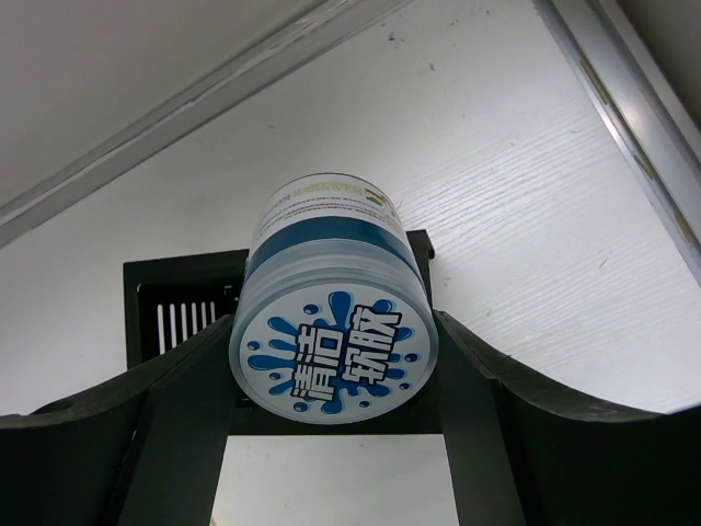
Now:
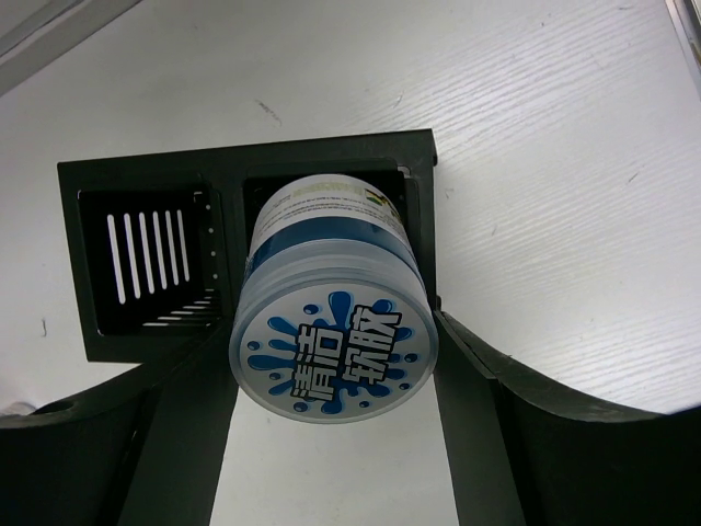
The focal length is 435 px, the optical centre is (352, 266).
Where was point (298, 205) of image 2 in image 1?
moved
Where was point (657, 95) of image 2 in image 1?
[613, 196]
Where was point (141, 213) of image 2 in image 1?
[183, 303]
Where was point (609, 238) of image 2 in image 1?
[591, 316]
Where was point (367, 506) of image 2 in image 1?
out of view
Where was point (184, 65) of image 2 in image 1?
[219, 181]
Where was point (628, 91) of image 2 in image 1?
[588, 193]
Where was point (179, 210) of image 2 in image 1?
[212, 302]
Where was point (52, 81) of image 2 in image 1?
[107, 197]
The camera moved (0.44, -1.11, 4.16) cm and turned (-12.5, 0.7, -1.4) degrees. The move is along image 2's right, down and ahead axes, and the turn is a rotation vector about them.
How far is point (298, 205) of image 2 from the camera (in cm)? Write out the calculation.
Match in image 1: it moved, so can't triangulate
Depth ≈ 14.6 cm
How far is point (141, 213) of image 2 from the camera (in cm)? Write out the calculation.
Match in image 1: (183, 303)
Lens distortion: small
Without the rotation = (183, 303) rotated by (12.5, -0.7, 1.4) degrees = (176, 203)
Disparity in x = 176 - 141 = 35 px
Pixels from centre = 176 - 352 = -176 px
Depth = (focal length × move right - pixels from centre × move ahead) / disparity = (435 × 0.44 - (-176) × 4.16) / 35 = (191.4 - (-732.16)) / 35 = 923.56 / 35 = 26.4 cm
